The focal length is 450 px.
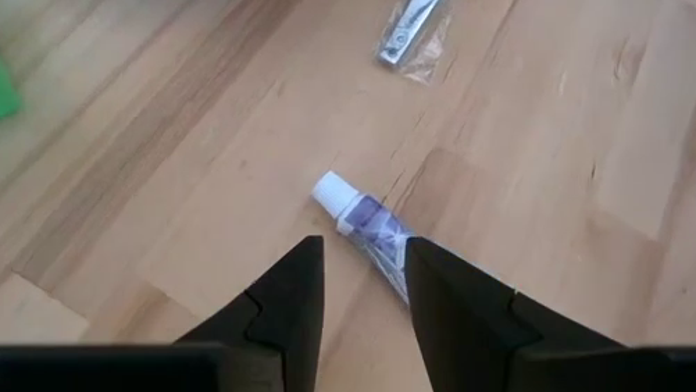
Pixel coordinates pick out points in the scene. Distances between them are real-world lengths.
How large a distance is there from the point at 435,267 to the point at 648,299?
21.4 cm

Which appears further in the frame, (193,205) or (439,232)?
(439,232)

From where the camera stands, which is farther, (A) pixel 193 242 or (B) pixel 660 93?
(B) pixel 660 93

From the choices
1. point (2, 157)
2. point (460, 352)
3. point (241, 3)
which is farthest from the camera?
point (241, 3)

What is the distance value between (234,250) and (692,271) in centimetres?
24.5

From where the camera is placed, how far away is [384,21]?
0.267m

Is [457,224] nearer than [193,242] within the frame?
No

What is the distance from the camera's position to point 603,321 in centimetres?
23.4

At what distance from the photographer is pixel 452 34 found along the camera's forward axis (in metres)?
0.274

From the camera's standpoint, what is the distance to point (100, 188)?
0.205 m

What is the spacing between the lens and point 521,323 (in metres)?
0.066

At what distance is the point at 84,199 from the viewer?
0.202m

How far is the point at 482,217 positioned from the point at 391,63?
99 millimetres

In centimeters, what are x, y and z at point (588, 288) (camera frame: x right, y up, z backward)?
(12.3, -4.7, -23.8)

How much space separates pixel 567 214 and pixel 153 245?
214 millimetres

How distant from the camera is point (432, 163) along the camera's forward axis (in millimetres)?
244

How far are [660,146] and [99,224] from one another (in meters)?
0.315

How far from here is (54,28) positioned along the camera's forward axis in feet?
0.738

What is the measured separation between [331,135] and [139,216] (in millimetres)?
102

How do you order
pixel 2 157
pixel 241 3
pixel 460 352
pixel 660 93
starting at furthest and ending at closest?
pixel 660 93, pixel 241 3, pixel 2 157, pixel 460 352

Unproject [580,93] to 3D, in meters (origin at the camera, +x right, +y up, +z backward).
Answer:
(0.141, 0.062, -0.278)

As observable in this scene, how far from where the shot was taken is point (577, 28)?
0.295 m

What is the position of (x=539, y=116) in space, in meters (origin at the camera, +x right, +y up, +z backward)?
(0.112, 0.047, -0.267)
